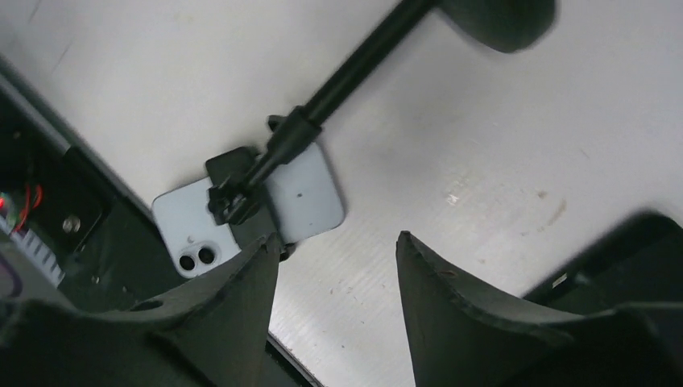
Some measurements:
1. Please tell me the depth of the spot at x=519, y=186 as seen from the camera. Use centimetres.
23.8 cm
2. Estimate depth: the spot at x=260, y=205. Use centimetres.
26.4 cm
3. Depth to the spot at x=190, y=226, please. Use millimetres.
296 mm
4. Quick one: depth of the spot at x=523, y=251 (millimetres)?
245 mm
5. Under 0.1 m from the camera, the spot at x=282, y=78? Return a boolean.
false
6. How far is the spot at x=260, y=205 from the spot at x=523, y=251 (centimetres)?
19.5 cm
